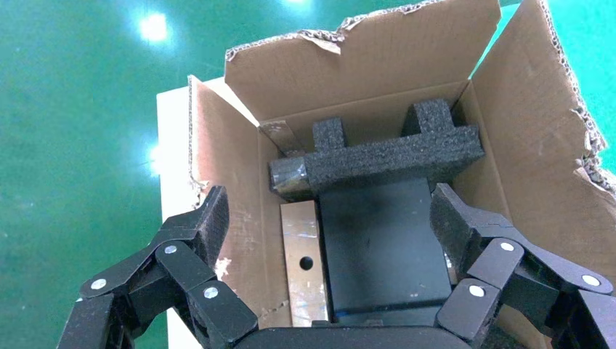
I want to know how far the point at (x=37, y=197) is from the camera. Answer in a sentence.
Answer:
The estimated depth of the point at (x=37, y=197) from the camera is 524 millimetres.
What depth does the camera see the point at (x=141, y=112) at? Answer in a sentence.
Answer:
The estimated depth of the point at (x=141, y=112) from the camera is 506 millimetres.
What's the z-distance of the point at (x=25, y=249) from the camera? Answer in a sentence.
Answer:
The scene depth at the point at (x=25, y=249) is 518 millimetres.
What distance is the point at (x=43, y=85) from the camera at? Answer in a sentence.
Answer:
In this image, the depth of the point at (x=43, y=85) is roughly 545 millimetres.
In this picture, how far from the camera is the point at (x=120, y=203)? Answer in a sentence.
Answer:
From where the picture was taken, the point at (x=120, y=203) is about 496 millimetres away.
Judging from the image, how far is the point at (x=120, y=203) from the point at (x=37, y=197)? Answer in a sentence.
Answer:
The distance of the point at (x=120, y=203) from the point at (x=37, y=197) is about 159 millimetres.
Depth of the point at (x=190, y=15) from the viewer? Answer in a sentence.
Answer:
The range from the camera to the point at (x=190, y=15) is 510 millimetres.
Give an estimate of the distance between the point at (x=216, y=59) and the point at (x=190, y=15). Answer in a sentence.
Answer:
Measured in 3D, the distance from the point at (x=216, y=59) to the point at (x=190, y=15) is 95 millimetres.
